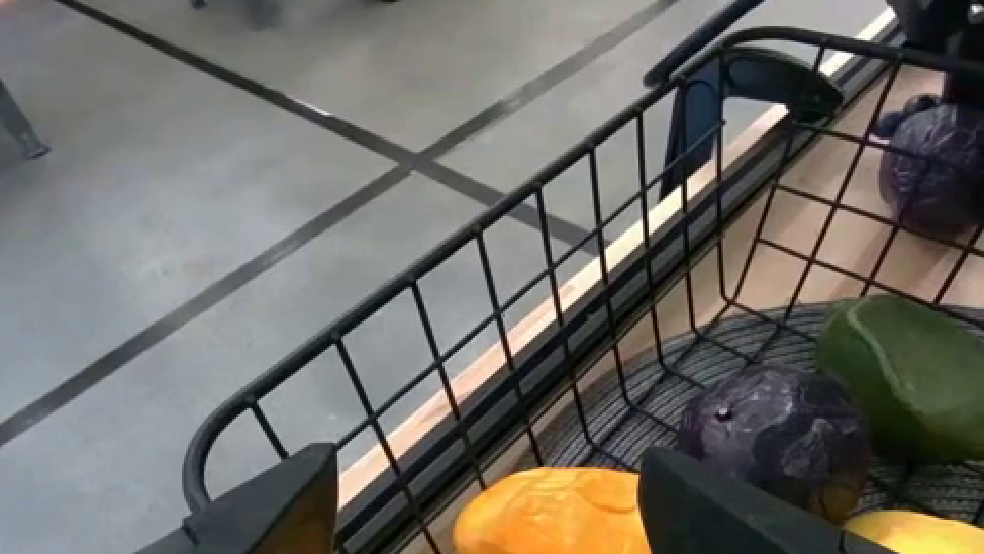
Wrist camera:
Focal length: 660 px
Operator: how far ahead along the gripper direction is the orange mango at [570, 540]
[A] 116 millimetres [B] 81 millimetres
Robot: B
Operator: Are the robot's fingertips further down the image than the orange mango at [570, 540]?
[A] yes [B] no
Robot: B
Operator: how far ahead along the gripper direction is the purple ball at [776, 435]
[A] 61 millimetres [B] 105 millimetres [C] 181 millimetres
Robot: B
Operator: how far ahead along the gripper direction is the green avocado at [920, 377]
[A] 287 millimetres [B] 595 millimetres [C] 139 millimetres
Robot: C
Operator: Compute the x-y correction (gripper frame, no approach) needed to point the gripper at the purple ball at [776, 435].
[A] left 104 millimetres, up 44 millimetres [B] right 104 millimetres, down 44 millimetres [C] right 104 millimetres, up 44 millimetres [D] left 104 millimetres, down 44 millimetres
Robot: B
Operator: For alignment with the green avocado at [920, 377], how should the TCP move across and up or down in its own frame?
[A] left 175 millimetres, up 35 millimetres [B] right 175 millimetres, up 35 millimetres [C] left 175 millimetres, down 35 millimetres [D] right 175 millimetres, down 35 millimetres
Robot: D
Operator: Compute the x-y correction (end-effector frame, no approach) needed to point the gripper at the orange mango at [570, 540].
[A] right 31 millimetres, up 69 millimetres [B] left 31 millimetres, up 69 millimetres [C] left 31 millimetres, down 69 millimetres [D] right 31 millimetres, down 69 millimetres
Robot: D
